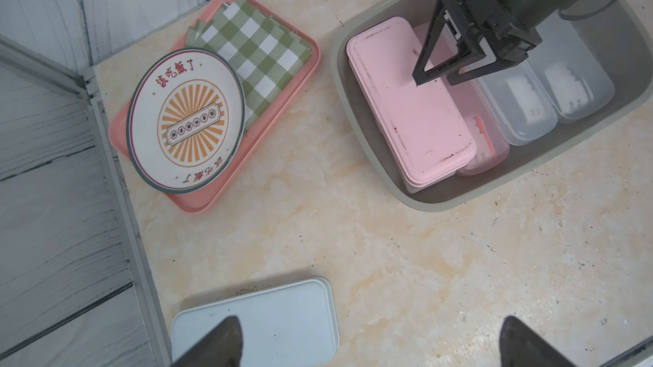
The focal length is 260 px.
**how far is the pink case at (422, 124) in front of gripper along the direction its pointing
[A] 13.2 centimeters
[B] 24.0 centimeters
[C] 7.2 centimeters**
[B]

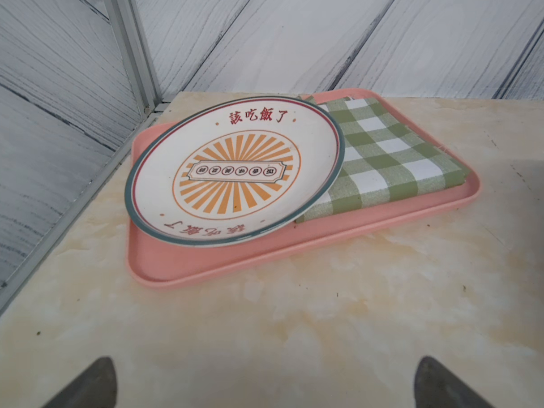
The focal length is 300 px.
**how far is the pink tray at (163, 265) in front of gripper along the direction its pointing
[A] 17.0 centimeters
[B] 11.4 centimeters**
[B]

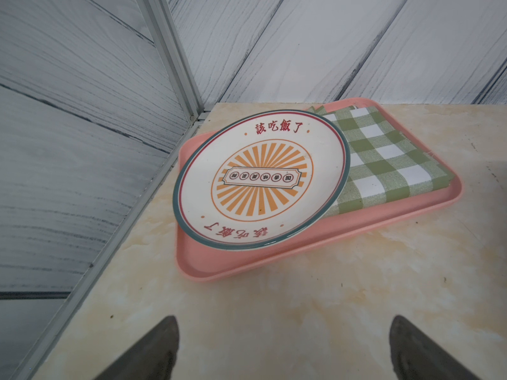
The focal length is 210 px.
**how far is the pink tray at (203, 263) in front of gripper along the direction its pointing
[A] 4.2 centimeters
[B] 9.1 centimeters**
[B]

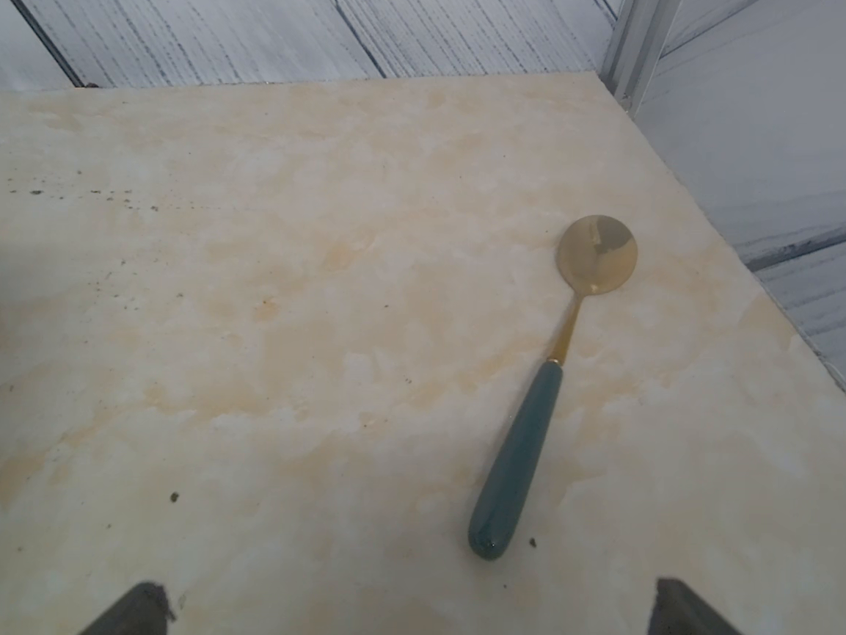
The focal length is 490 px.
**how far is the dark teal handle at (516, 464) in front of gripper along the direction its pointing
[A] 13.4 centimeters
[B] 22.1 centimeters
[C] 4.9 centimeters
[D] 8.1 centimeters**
[D]

